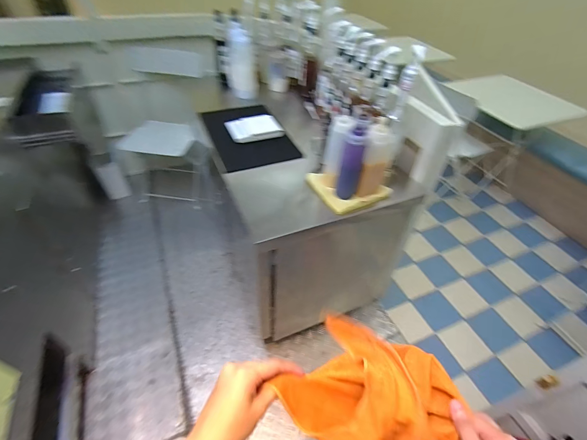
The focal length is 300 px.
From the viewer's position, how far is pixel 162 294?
5.074ft

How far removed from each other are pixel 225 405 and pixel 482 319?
5.729 feet

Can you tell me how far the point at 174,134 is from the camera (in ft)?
6.11

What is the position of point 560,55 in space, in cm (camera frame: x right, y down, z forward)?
(164.5, -101.6, 183.6)

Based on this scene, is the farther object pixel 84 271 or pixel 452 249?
pixel 452 249

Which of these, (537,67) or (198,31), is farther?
(537,67)

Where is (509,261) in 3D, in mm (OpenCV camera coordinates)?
(1287, 248, 1779)

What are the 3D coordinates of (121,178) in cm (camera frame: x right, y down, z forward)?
(-112.9, -27.0, 195.6)

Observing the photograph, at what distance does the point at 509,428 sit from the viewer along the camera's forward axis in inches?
35.59

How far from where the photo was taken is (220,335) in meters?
1.40

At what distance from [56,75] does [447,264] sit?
227.0cm

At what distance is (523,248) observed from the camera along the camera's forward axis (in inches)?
69.40

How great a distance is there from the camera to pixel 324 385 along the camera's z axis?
0.36m

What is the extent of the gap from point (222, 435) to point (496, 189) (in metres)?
2.38

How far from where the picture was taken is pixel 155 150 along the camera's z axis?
1775 mm

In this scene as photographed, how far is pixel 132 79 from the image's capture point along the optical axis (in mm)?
1765

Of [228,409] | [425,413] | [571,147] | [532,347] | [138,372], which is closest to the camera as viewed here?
[228,409]

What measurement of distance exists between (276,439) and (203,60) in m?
1.93

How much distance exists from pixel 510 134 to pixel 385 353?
1.96 metres

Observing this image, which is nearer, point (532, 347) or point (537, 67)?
point (532, 347)

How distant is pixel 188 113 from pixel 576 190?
2.39 metres

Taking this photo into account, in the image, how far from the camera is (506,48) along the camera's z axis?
7.028 ft

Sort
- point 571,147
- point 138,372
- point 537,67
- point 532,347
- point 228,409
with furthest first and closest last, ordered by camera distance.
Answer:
1. point 537,67
2. point 571,147
3. point 532,347
4. point 138,372
5. point 228,409
